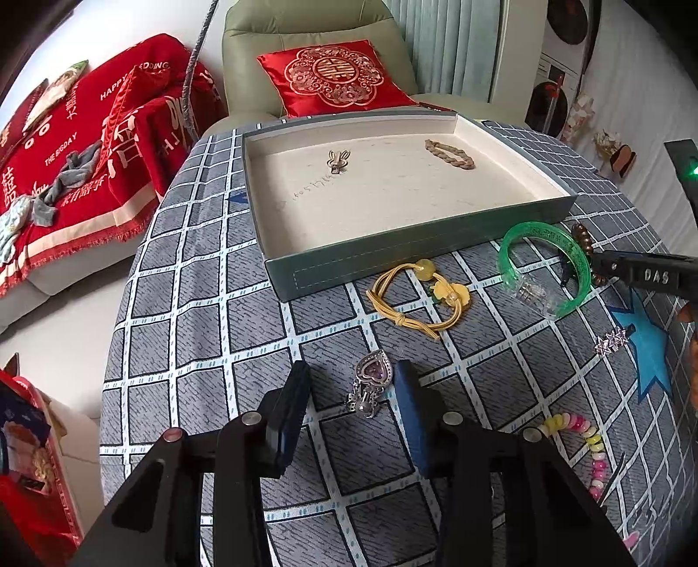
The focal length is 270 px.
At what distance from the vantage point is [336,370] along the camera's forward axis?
130mm

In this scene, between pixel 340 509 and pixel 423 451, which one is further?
pixel 340 509

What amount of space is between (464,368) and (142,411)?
0.184 m

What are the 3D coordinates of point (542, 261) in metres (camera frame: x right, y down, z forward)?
(0.152, -0.030, 0.176)

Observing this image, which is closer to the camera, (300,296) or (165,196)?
(300,296)

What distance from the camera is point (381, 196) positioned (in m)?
0.209

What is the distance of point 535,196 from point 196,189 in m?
0.370

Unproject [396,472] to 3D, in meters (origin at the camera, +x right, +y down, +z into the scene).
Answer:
(0.020, 0.078, 0.101)

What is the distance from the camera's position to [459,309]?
140 mm

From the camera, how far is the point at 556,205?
0.590 ft

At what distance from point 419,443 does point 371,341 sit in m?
0.076

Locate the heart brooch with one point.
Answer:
(372,380)

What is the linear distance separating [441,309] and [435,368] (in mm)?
37

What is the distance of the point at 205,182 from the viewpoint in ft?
0.794

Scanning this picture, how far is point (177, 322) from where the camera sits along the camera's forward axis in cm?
14.6

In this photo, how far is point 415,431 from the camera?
73 millimetres

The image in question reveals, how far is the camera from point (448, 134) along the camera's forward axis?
12.47 inches

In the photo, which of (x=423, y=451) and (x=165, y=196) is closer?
(x=423, y=451)
